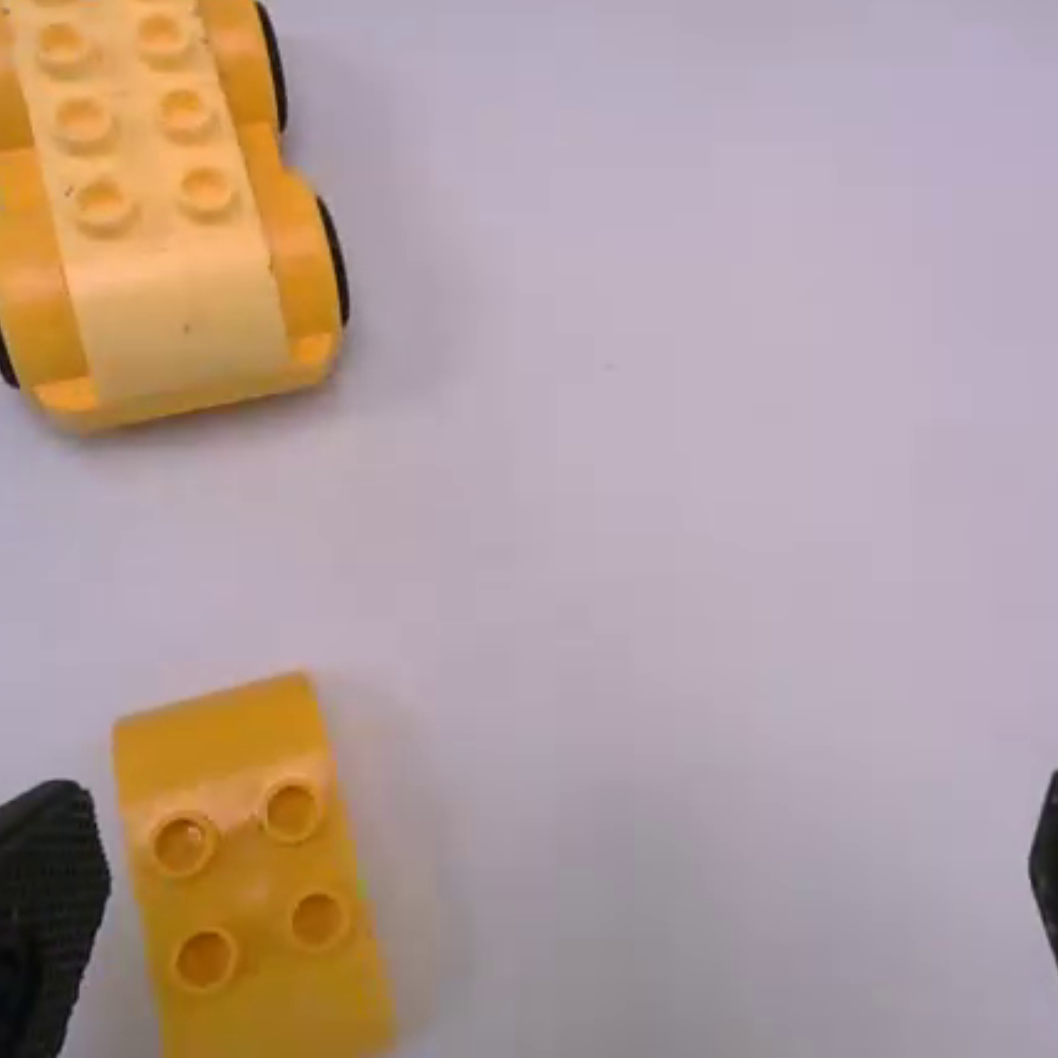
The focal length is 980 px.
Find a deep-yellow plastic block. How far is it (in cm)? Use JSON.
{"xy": [266, 965], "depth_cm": 13.8}
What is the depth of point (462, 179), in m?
0.220
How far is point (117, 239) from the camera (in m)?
0.153
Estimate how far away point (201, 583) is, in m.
0.175
